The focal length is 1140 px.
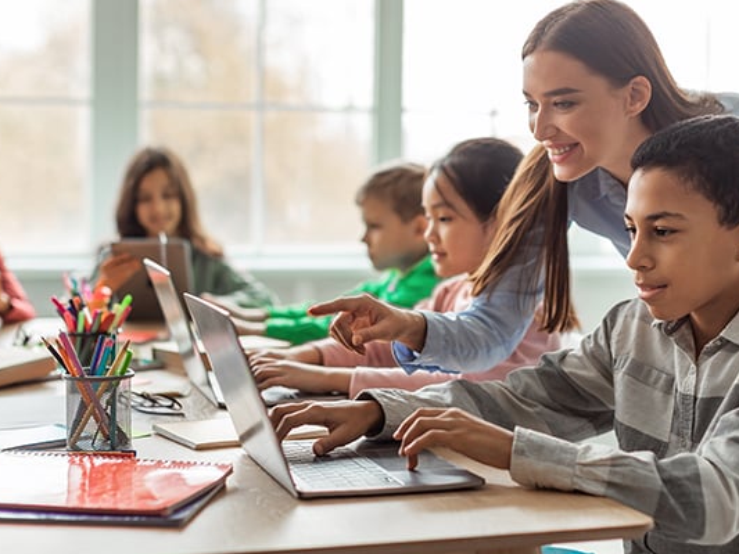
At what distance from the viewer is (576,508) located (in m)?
1.10

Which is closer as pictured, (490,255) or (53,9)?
(490,255)

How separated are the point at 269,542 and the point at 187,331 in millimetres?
888

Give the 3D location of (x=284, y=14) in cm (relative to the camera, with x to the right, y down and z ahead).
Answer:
(-31, -96, 418)

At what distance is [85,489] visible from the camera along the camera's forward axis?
112 centimetres

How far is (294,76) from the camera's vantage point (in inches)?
166

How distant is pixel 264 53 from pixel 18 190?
1008 millimetres

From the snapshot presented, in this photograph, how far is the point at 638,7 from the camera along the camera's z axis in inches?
177

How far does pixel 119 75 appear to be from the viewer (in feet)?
13.1

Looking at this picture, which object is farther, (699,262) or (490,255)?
(490,255)

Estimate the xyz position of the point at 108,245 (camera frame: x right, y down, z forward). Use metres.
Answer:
(-0.62, -0.07, 2.73)

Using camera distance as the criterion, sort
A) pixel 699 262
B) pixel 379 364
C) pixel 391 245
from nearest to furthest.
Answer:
1. pixel 699 262
2. pixel 379 364
3. pixel 391 245

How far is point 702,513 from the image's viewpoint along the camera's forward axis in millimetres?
1086

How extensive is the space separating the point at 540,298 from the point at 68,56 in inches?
104

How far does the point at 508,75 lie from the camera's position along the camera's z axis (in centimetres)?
444

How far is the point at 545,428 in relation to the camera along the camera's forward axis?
1.44 metres

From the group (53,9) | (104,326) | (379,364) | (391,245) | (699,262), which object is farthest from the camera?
(53,9)

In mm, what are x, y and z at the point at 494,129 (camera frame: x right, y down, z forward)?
(486, -576, 4448)

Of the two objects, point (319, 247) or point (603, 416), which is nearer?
point (603, 416)

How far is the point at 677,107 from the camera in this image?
1676 mm

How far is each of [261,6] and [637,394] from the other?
10.0ft

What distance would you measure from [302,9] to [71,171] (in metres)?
1.03

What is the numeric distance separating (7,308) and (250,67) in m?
1.61
